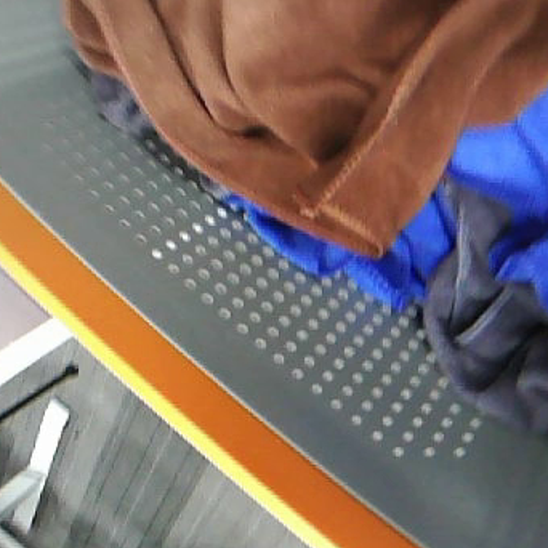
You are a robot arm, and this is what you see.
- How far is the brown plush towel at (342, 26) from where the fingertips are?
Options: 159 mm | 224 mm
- 224 mm
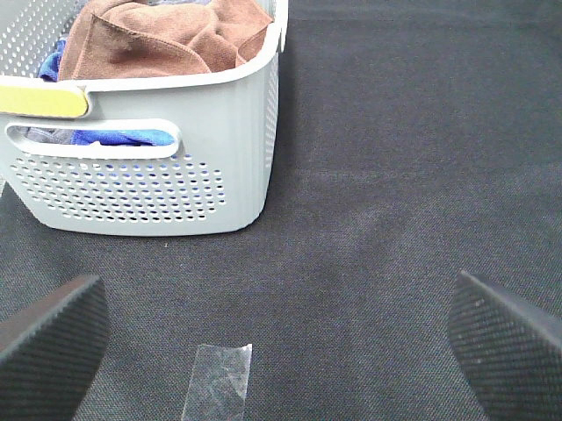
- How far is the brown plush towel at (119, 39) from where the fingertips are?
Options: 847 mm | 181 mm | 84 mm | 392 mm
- 392 mm
